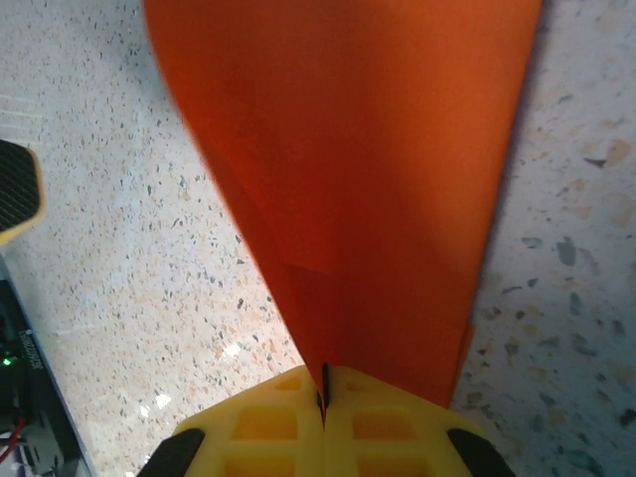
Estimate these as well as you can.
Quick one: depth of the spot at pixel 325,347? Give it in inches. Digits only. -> 3.8
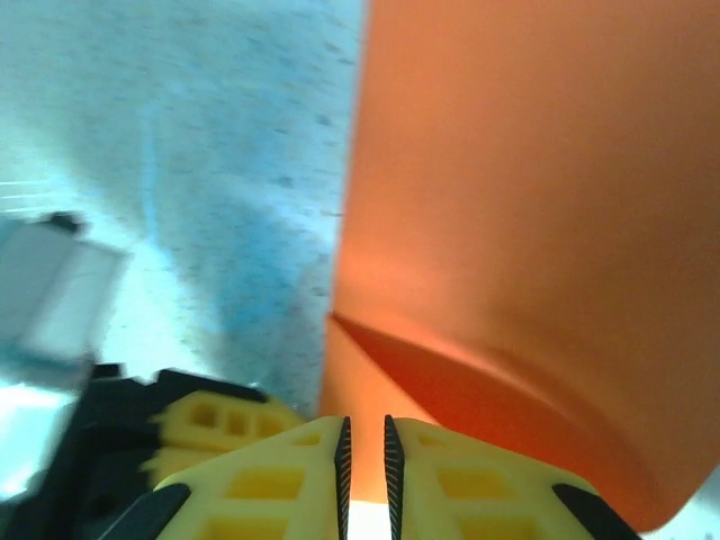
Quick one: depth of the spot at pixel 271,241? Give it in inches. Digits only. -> 6.3
